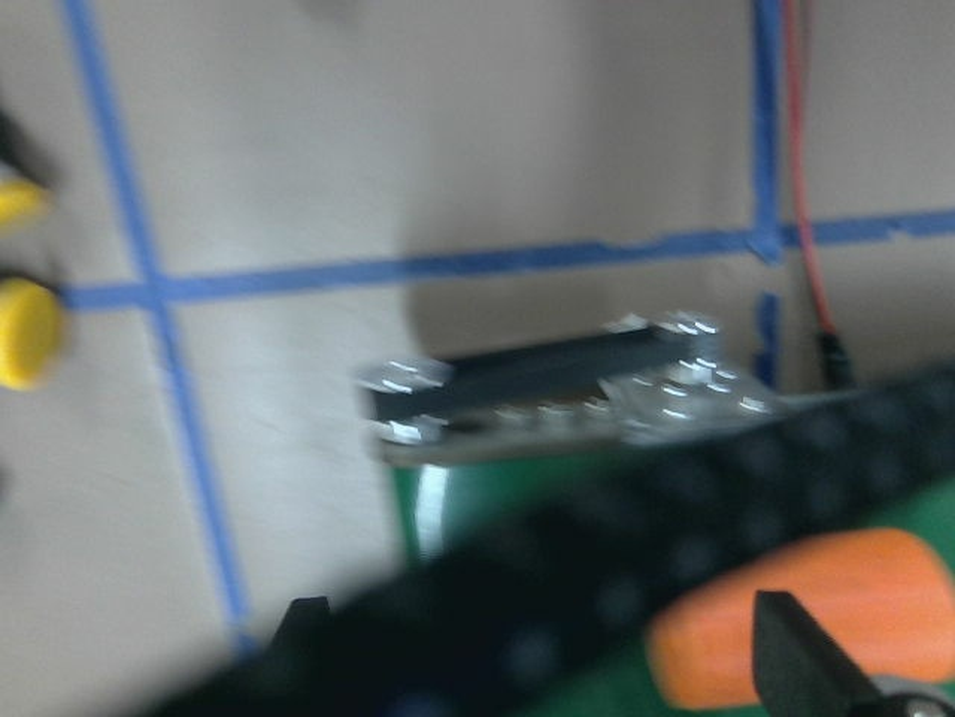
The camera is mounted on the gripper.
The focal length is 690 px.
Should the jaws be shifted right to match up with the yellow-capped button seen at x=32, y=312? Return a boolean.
false

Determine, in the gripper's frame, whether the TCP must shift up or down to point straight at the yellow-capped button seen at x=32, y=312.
up

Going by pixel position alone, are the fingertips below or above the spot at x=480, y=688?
above

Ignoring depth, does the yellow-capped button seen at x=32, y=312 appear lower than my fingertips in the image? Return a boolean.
false

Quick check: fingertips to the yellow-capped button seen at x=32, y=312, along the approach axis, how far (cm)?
approx. 9.9 cm

